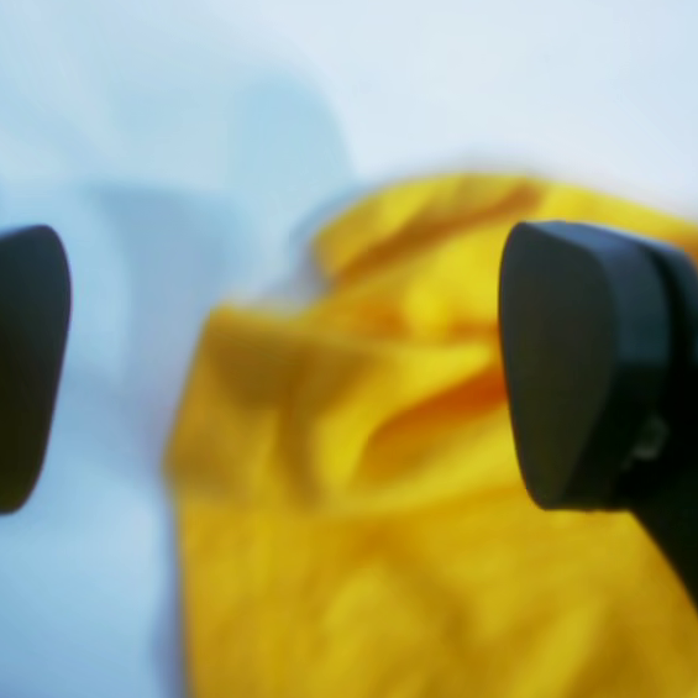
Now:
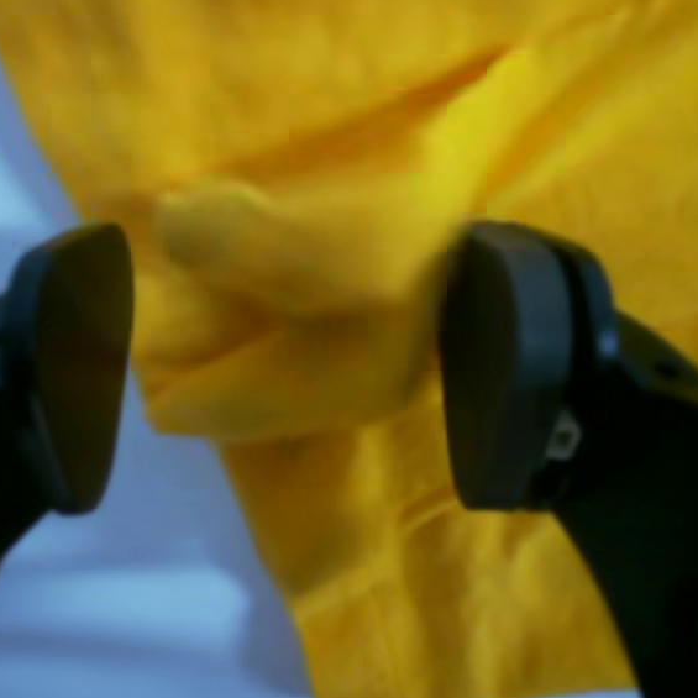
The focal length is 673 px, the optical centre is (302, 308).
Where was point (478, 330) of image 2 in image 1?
on the gripper
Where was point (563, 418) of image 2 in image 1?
on the gripper
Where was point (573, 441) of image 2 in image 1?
on the gripper
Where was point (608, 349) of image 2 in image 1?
on the gripper
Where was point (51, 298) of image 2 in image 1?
on the gripper
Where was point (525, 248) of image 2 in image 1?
on the gripper
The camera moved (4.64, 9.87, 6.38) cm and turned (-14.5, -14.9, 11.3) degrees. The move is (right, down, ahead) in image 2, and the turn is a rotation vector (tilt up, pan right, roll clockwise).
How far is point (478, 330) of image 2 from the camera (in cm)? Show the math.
Match in image 1: it moves with the camera, so can't triangulate
Depth by eye: about 9.3 cm
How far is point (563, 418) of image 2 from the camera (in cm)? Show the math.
Match in image 1: it moves with the camera, so can't triangulate
Depth by eye: about 8.2 cm
